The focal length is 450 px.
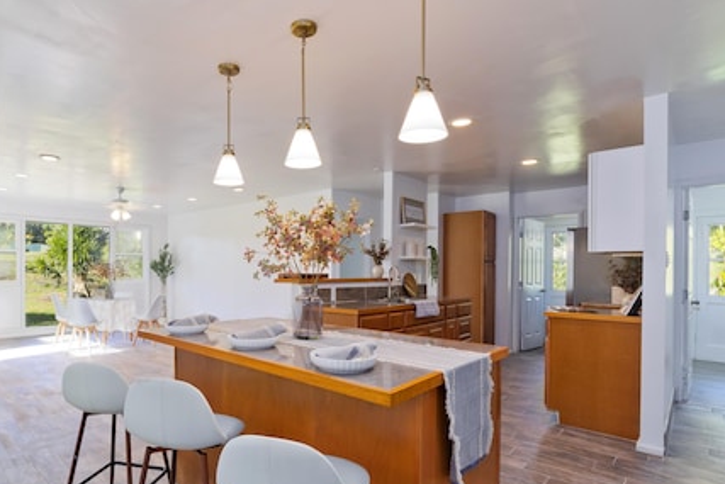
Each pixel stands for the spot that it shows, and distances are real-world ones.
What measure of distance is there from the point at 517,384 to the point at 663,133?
2889mm

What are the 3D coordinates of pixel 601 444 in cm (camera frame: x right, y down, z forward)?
(173, 152, 356)

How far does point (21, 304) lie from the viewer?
23.5 ft

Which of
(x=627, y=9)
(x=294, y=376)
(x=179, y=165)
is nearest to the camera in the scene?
(x=294, y=376)

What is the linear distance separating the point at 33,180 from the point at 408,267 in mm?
5332

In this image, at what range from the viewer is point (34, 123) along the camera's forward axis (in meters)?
3.42

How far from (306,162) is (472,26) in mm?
1059

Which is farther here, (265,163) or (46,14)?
(265,163)

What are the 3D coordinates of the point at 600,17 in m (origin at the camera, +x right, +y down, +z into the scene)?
(1.10, -1.06, 2.45)

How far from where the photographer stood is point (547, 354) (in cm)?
411

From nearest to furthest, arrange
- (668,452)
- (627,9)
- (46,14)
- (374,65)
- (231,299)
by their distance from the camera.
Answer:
(46,14)
(627,9)
(374,65)
(668,452)
(231,299)

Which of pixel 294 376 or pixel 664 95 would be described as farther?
pixel 664 95

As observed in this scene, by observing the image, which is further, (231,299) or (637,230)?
(231,299)

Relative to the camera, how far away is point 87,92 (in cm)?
291

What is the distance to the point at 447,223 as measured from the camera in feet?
23.9

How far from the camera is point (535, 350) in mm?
7518

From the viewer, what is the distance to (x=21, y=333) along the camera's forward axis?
23.4 ft

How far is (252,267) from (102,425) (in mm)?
4966

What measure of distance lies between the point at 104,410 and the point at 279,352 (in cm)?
91

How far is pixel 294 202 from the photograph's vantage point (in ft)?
25.2

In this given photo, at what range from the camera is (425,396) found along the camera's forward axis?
151cm

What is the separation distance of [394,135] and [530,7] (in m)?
2.05

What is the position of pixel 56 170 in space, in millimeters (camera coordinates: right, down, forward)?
(-3787, -887, 5092)
